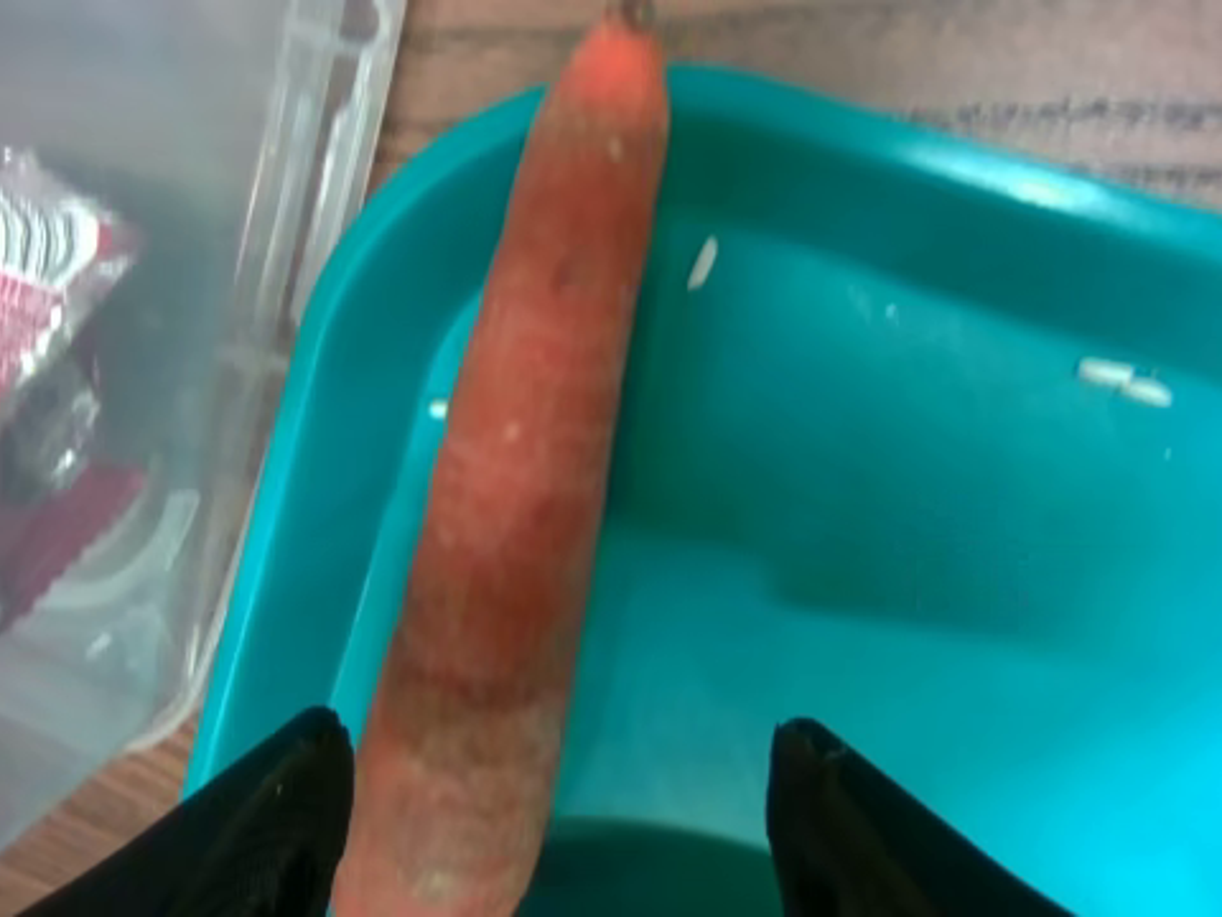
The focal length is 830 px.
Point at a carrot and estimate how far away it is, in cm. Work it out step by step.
Location: (467, 717)
Opposite edges: (440, 448), (603, 479)
Apparent size = √((603 − 440)² + (479 − 448)²) = 166 px
Physical size ≈ 2.0 cm
Depth = focal length × physical size / apparent size = 830 × 2.0 / 166 = 10.0 cm
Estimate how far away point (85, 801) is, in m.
0.160
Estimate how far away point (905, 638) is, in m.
0.116
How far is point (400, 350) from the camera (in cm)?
11.9
